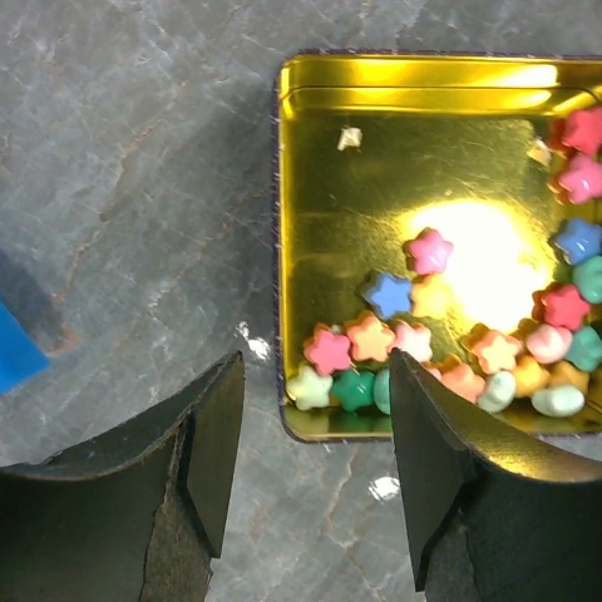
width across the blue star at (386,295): 23 mm
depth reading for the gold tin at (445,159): 256 mm
